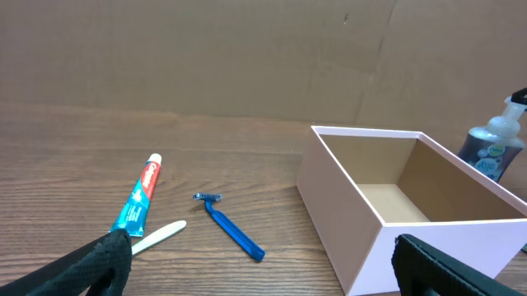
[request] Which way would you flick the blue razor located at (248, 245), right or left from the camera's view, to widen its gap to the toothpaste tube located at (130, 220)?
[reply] right
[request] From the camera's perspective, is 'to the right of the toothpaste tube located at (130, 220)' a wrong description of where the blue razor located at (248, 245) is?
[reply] no
